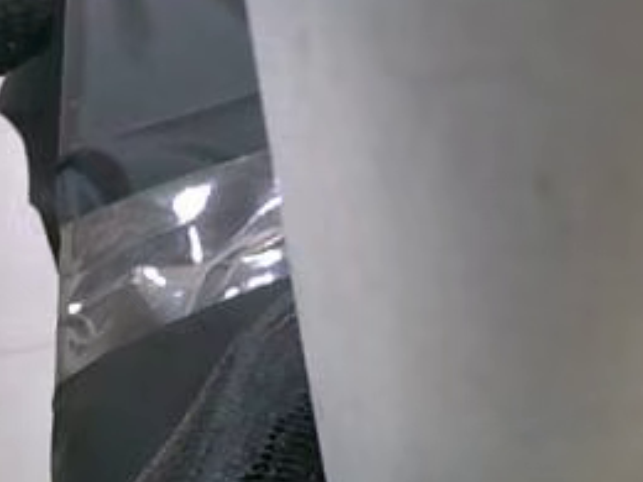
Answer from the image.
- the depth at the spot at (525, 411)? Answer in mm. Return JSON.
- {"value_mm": 50}
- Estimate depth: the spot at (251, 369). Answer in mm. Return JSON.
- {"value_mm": 75}
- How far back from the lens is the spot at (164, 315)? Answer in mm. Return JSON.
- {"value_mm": 244}
